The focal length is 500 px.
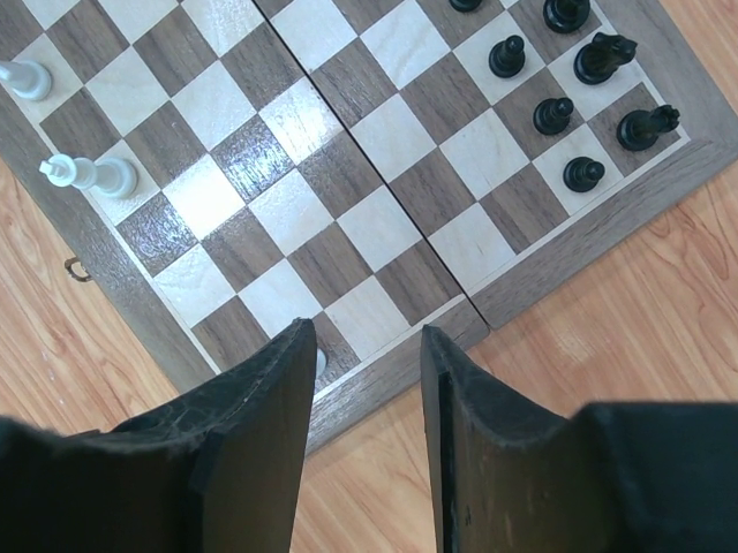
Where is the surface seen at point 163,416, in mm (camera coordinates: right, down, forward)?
(-32, 22, 79)

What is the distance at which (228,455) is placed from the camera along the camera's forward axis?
0.229 ft

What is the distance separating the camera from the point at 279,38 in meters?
0.23

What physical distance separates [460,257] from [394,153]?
0.06 meters

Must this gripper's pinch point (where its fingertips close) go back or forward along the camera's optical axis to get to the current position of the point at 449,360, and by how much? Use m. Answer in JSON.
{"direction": "back", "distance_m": 0.041}

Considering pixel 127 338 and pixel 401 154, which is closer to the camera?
pixel 401 154

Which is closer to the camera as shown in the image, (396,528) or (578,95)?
(578,95)

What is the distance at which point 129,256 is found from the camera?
244 mm

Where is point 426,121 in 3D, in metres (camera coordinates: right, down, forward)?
(0.026, -0.070, 0.223)

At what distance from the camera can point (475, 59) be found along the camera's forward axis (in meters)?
0.22

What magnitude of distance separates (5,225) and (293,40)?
0.19 m

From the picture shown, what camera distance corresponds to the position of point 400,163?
0.23m

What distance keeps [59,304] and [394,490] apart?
0.21 meters

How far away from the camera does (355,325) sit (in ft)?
0.77

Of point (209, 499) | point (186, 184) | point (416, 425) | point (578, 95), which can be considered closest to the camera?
point (209, 499)

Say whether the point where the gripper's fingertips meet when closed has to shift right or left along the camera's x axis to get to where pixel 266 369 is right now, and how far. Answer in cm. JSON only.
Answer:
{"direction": "left", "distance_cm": 2.1}

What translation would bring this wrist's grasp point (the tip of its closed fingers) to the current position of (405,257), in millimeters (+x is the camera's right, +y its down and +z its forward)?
(18, -26, 81)

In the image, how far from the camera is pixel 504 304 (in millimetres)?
228

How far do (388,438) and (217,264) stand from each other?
0.13m

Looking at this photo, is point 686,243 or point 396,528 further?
point 396,528

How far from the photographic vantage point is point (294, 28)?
0.23 meters

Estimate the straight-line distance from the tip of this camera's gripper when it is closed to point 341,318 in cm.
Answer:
8.8

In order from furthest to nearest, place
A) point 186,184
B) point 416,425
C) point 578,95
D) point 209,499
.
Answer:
1. point 416,425
2. point 186,184
3. point 578,95
4. point 209,499

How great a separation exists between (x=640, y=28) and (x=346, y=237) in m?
0.16

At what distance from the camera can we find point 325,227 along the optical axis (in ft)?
0.76

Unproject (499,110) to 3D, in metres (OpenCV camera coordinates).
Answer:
(0.059, -0.075, 0.220)

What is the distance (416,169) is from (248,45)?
0.316 feet
